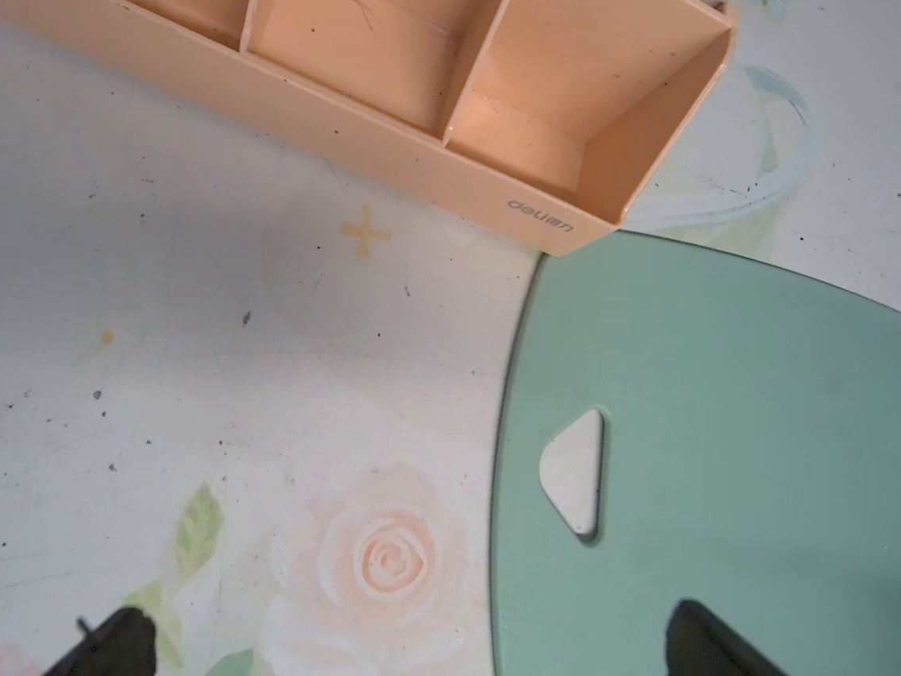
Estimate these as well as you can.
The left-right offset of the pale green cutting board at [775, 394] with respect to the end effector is 20.3 centimetres right.
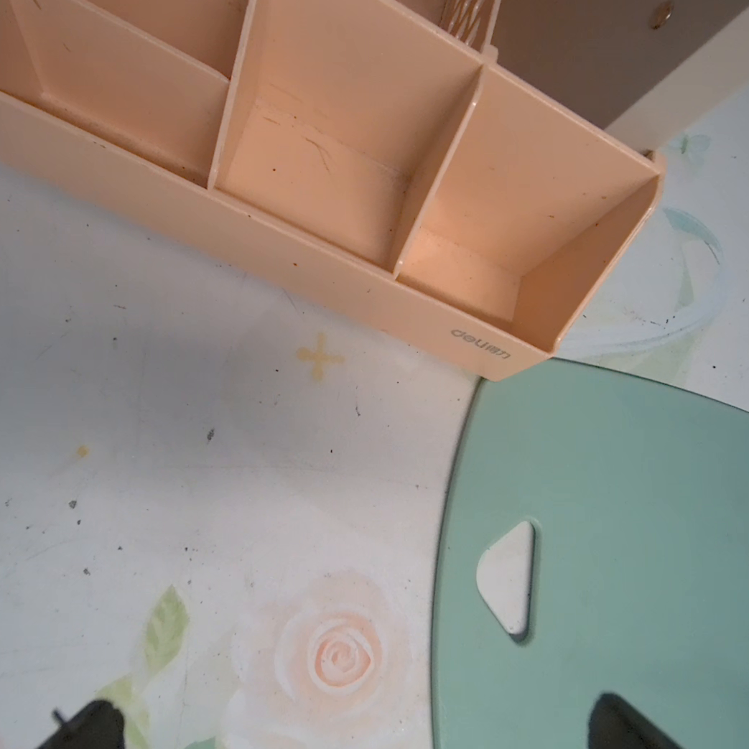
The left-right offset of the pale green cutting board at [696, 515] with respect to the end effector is 21.0 centimetres right.
